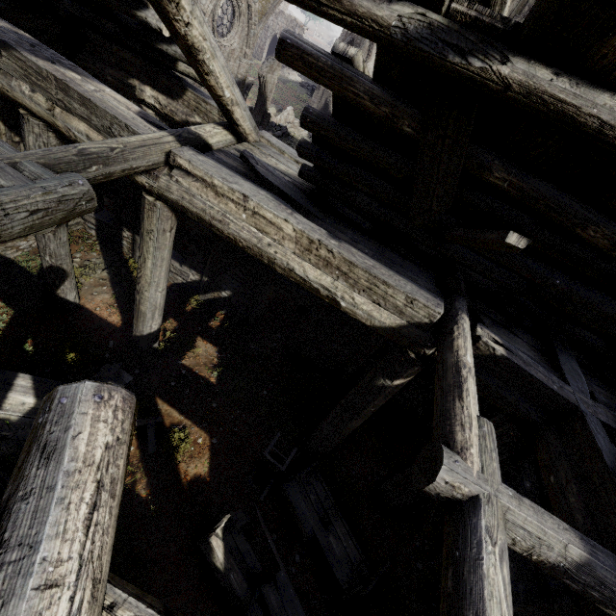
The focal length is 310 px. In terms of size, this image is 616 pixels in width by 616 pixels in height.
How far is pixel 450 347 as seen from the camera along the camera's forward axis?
3.77 meters

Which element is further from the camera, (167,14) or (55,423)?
(167,14)

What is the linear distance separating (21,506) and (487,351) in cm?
468

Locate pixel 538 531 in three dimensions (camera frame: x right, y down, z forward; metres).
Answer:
(1.80, 1.75, 2.40)

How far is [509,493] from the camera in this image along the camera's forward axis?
2.51 metres

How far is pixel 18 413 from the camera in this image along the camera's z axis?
5.51 m

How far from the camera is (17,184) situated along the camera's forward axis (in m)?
2.66

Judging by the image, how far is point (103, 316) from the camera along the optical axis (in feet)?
26.9

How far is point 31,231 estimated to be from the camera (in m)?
2.79

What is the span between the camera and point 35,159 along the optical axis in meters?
2.97

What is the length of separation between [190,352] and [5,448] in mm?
3814

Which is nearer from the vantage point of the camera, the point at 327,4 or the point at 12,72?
the point at 327,4

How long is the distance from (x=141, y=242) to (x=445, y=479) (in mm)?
5617

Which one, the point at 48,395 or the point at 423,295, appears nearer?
the point at 48,395

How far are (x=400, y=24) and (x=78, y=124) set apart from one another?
486cm

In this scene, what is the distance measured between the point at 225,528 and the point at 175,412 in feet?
8.89

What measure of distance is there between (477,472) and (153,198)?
534cm

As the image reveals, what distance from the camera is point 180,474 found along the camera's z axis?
6.14 m

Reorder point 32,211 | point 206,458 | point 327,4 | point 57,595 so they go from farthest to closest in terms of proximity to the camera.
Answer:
point 206,458
point 32,211
point 327,4
point 57,595

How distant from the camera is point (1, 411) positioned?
5359 millimetres

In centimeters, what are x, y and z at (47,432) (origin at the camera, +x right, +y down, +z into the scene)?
(-118, 56, 139)

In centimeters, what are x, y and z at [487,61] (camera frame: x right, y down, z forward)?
(104, -143, 178)

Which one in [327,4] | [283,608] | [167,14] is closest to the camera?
[327,4]
